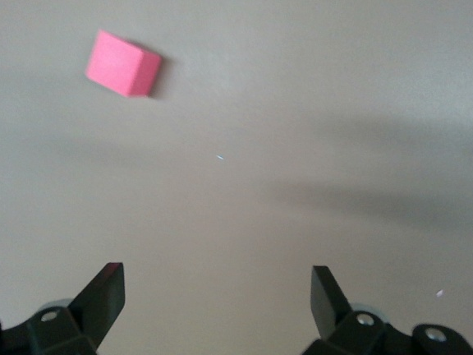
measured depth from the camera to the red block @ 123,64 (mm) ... 386
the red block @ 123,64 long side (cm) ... 9.2
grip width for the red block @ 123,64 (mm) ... 64
